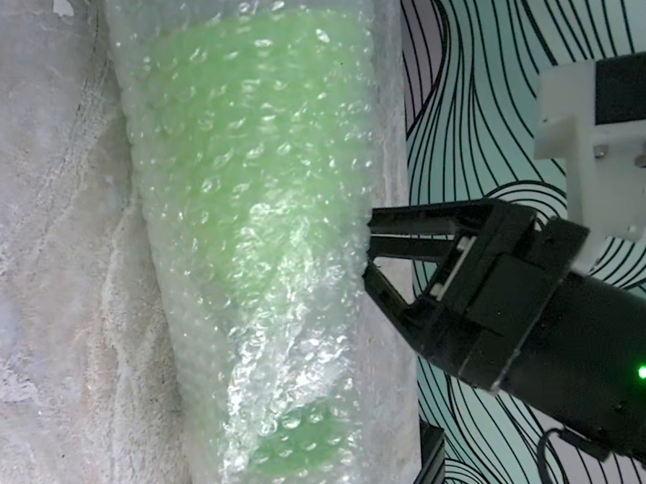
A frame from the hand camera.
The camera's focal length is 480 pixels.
**How far off is the spot at column 50, row 99 from whoever took this picture? I need it in cm. Roughly is fine. Spell it out.**
Seventeen centimetres

**Tell me which of the spot at column 421, row 196 and the spot at column 159, row 429 sits nearer to the lens.**
The spot at column 159, row 429

**Please verify whether the lens is less than 29 centimetres from the spot at column 163, row 424.**
Yes

**What's the depth to the spot at column 273, row 418? I need it in cm. Roughly is fine. Spell it out.**
Nineteen centimetres

**What is the distance between the camera and the spot at column 260, row 38? I need it in cm. Roughly is fine. Spell it out.**
Sixteen centimetres

**Estimate depth: the spot at column 175, row 315. I need it in cm. Roughly is fine. Spell it out.**
Nineteen centimetres

**Now find how far the spot at column 421, row 196 is from the spot at column 273, row 418. I need it in cm. Roughly is fine. Spell it out.**
Thirty-eight centimetres

